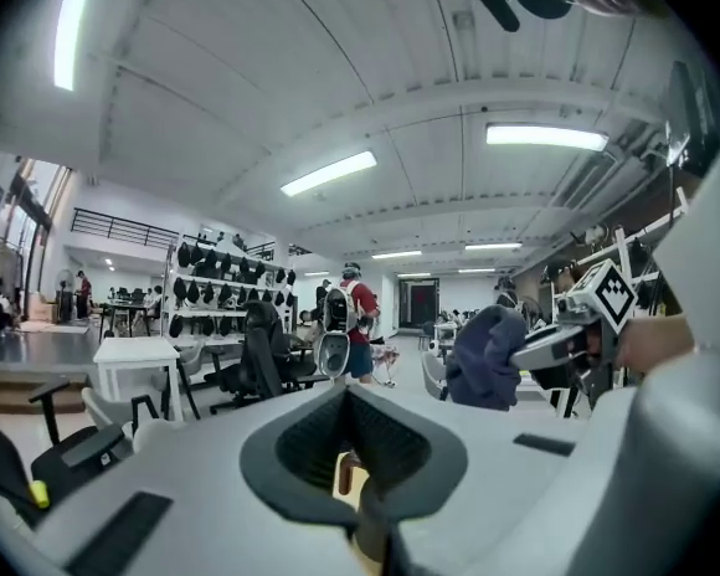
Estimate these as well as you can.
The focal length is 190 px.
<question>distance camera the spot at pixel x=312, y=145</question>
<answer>175.4 cm.</answer>
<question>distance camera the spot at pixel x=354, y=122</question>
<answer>146.1 cm.</answer>
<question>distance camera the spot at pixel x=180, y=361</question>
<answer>108.4 cm.</answer>
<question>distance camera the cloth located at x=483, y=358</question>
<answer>21.1 cm.</answer>
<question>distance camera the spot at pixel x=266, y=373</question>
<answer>76.3 cm.</answer>
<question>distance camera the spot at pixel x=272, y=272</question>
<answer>308.0 cm.</answer>
